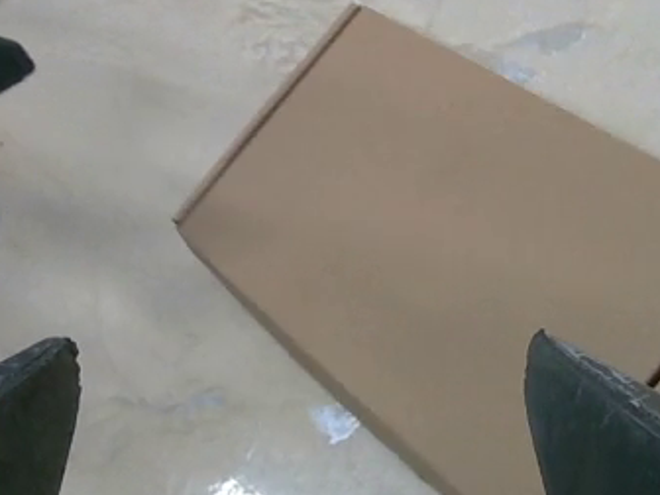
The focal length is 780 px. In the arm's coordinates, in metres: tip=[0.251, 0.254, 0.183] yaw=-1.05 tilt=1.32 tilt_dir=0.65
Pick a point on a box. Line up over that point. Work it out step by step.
Box: at (409, 217)
Going straight down, the gripper lands at: (486, 457)
Error right in the image ~ -0.018 m
Error up in the image ~ 0.092 m
Image right, in the arm's axes = (cos(yaw), sin(yaw)) = (cos(-1.05), sin(-1.05)) = (0.498, -0.867)
Image up, in the arm's axes = (-sin(yaw), cos(yaw)) = (0.867, 0.498)
Move = error right * image right + error up * image up = -0.018 * (0.498, -0.867) + 0.092 * (0.867, 0.498) = (0.071, 0.061) m
Target = tip + move = (0.251, 0.254) + (0.071, 0.061) = (0.322, 0.315) m
Distance to move = sqrt(0.071**2 + 0.061**2) = 0.094 m
Lined up before moving (within 0.02 m)? 0.094 >= 0.02, so no
